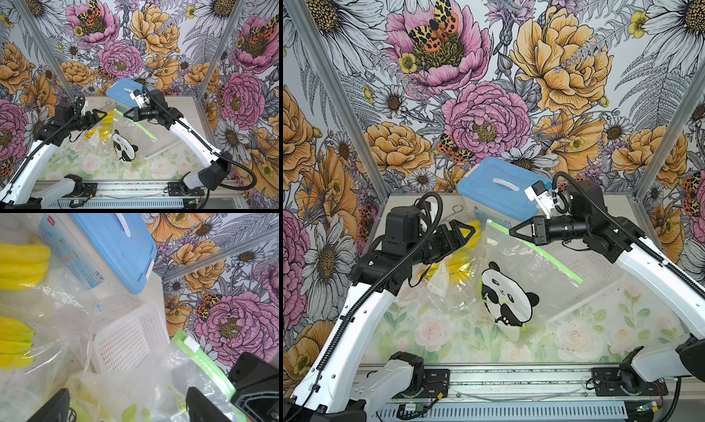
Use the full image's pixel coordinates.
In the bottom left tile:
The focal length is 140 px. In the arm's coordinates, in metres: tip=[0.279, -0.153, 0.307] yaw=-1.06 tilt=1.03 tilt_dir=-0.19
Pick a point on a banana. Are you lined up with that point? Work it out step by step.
Banana: pixel (1, 344)
Where the gripper would land if lowered vertically: (26, 369)
Gap right in the image ≈ -0.054 m
Gap up in the image ≈ 0.041 m
Image right, in the arm's axes = (cos(yaw), sin(yaw)) = (cos(-1.06), sin(-1.06)) = (0.489, -0.872)
Image up, in the arm's axes = (-sin(yaw), cos(yaw)) = (0.872, 0.489)
Move = gap right · image right + gap up · image up = -0.054 · (0.489, -0.872) + 0.041 · (0.872, 0.489) = (0.009, 0.067) m
New position = tip + move = (0.279, -0.153) + (0.009, 0.067) = (0.288, -0.086) m
Length of the move = √(0.009² + 0.067²) = 0.068 m
Lined up (within 0.02 m)? 0.068 ≥ 0.02, so no
